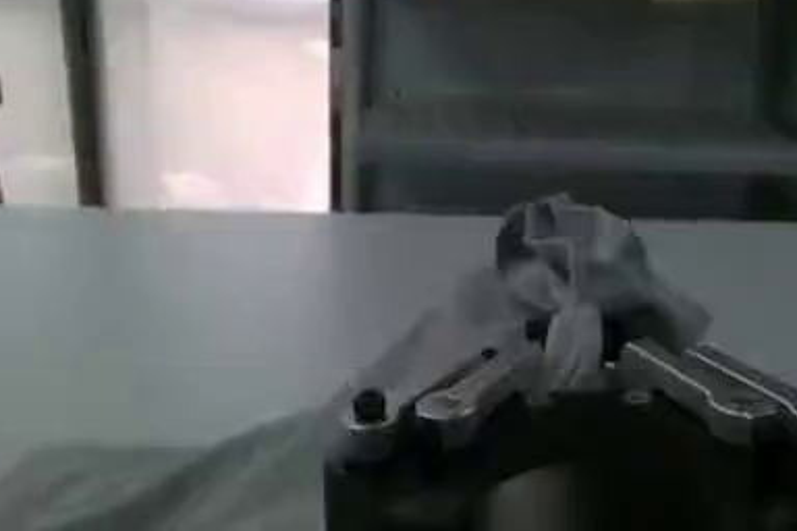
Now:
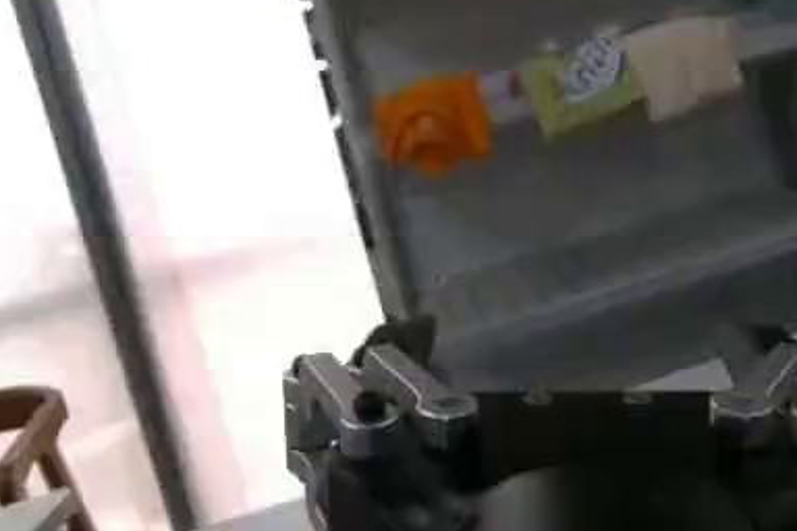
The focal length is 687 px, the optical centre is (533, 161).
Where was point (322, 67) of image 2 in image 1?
out of view
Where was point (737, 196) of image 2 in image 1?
[708, 111]
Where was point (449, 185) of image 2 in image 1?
[435, 4]
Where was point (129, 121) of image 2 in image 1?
out of view
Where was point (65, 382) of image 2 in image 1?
[6, 74]
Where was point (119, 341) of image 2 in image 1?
[69, 51]
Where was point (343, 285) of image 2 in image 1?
[304, 70]
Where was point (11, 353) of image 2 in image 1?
out of view
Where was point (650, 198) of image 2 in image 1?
[625, 84]
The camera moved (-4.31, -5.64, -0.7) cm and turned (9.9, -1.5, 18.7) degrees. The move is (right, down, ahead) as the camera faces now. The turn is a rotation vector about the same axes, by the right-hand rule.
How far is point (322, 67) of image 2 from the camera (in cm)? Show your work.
In image 1: out of view, so can't triangulate
Depth by eye: about 101.3 cm
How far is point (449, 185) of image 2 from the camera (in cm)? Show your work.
In image 1: (435, 4)
Lens distortion: small
Without the rotation = (435, 4) rotated by (-9.9, 1.5, -18.7) degrees = (430, 159)
Shift in y = 159 - 185 = -26 px
Pixels from centre = 159 - 161 = -2 px
Depth = (focal length * move down - pixels from centre * move ahead) / shift = (687 * (-5.64) - (-2) * (-0.7)) / (-26) = (-3874.68 - 1.4) / (-26) = -3876.08 / (-26) = 149.1 cm
